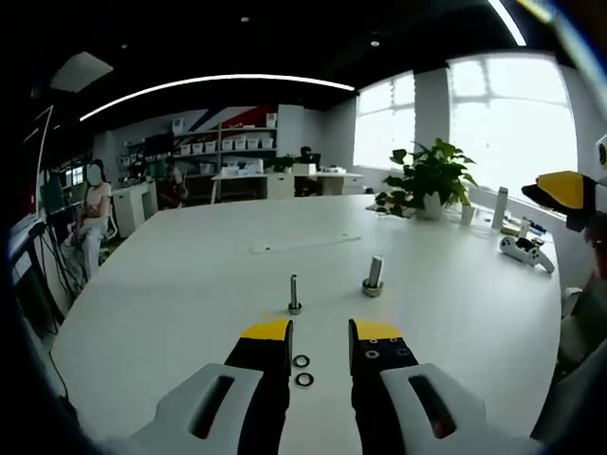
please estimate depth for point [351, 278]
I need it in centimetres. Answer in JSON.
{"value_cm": 34.4}
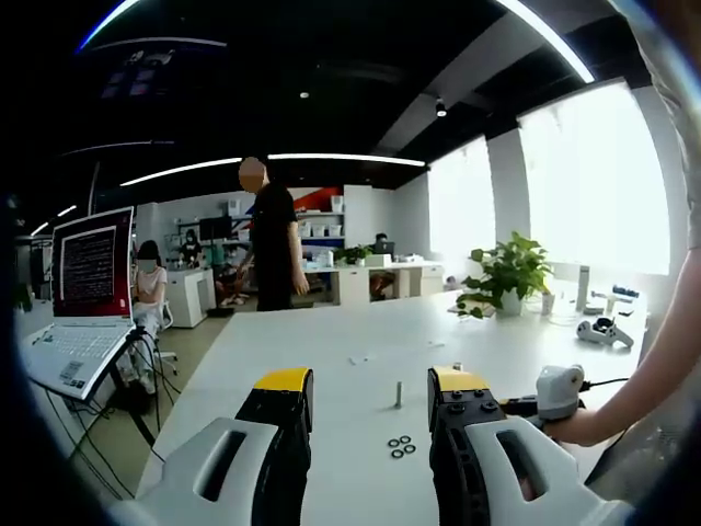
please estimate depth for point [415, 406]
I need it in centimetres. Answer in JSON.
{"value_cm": 37.7}
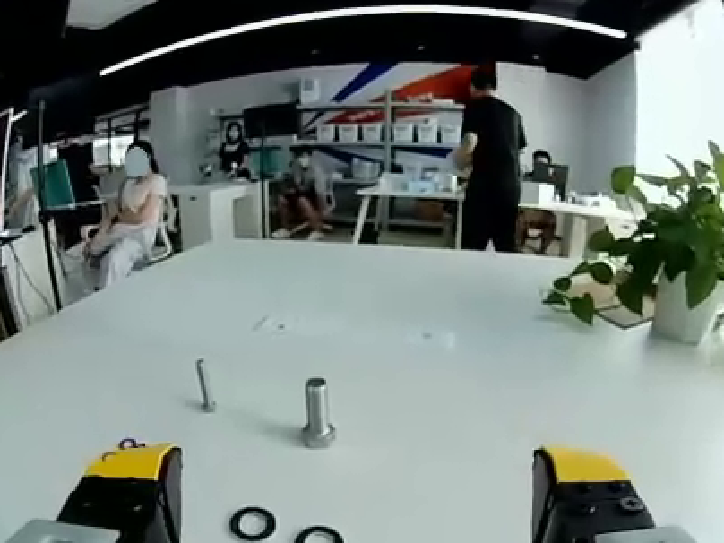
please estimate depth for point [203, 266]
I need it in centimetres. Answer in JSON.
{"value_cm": 92.0}
